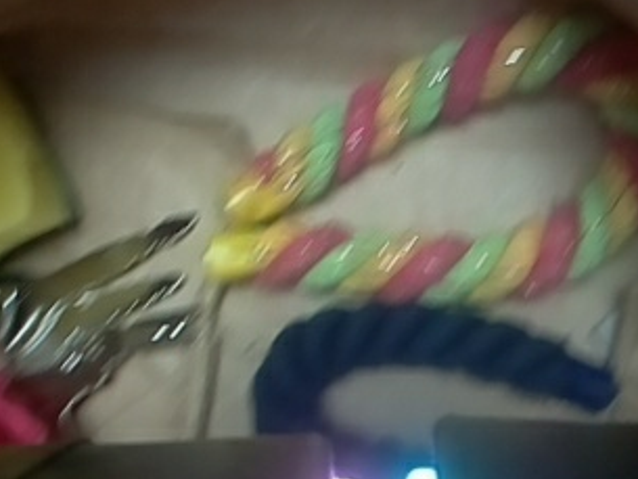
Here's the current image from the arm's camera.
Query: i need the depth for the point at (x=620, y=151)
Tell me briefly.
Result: 16.0 cm from the camera.
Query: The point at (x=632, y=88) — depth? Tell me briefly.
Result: I'd say 15.5 cm.
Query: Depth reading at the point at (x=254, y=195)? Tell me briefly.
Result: I'd say 17.3 cm.
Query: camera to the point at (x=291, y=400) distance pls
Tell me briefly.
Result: Depth: 17.6 cm.
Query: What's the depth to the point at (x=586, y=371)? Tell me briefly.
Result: I'd say 16.7 cm.
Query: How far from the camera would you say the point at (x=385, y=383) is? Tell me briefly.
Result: 17.6 cm from the camera.
